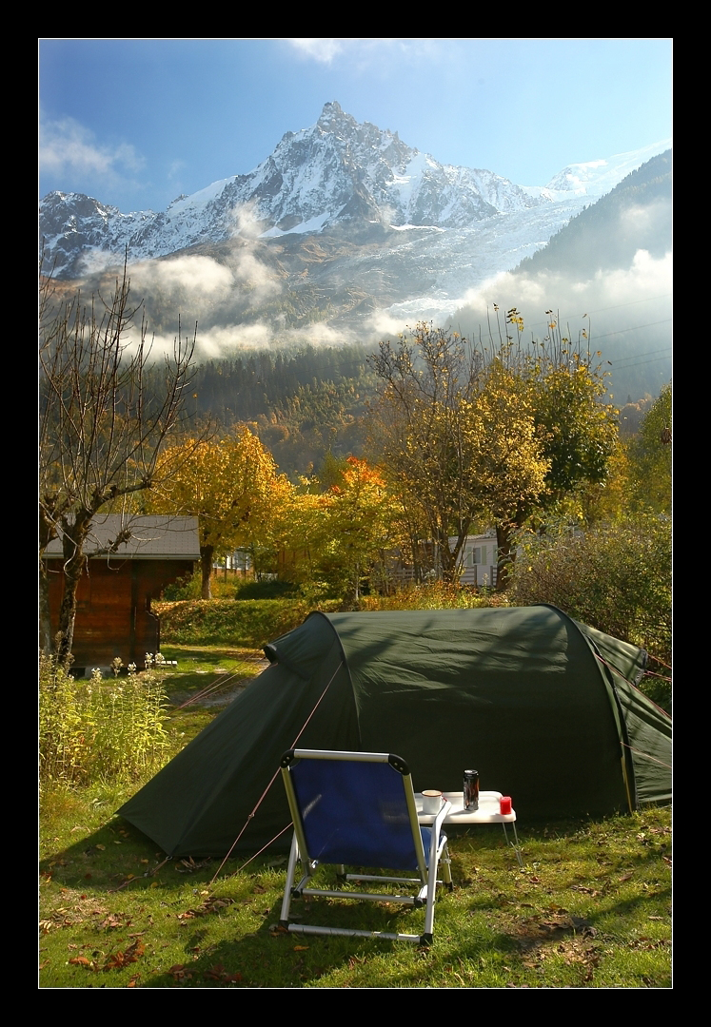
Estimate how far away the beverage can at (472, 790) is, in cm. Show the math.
Edges: (470, 769), (470, 812)
Actual span ≈ 26.1 cm
Span in the image = 812 − 769 = 43 px
Focal length ≈ 760 px
Distance from the camera = focal length × actual span ÷ span in the image = 760 × 26.1 ÷ 43 = 461.3 cm
